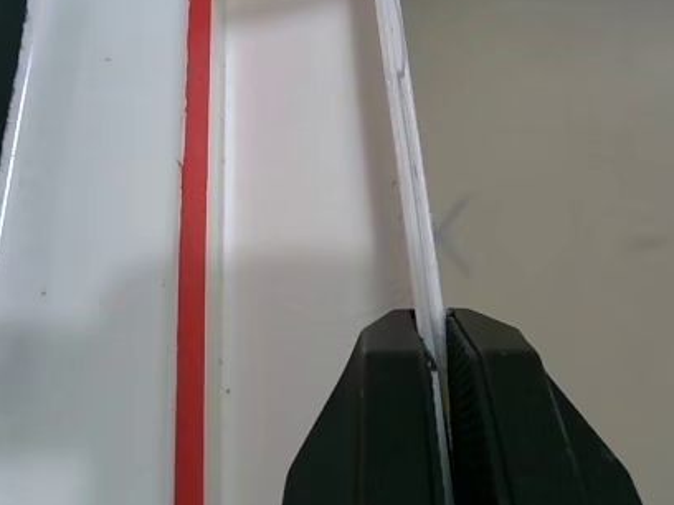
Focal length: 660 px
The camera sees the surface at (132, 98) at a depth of 14.6 cm.
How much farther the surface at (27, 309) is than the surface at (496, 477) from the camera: 5.9 cm.
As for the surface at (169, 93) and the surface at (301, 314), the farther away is the surface at (169, 93).
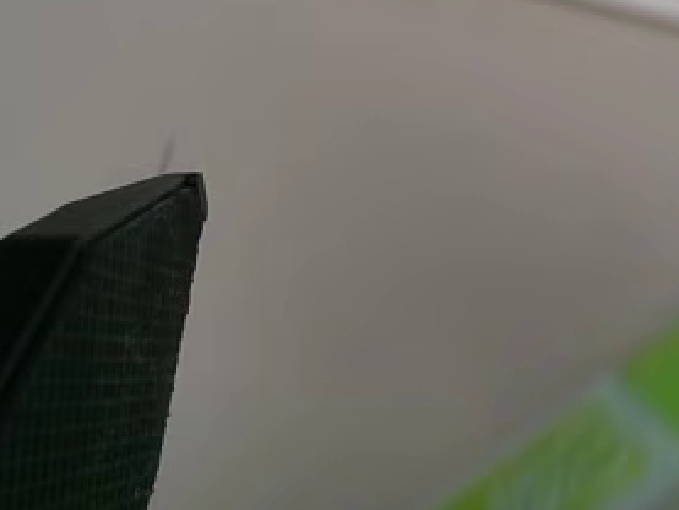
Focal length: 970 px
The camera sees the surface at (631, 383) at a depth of 18.8 cm.
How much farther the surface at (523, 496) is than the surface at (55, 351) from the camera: 10.3 cm.
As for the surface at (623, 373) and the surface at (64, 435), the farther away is the surface at (623, 373).
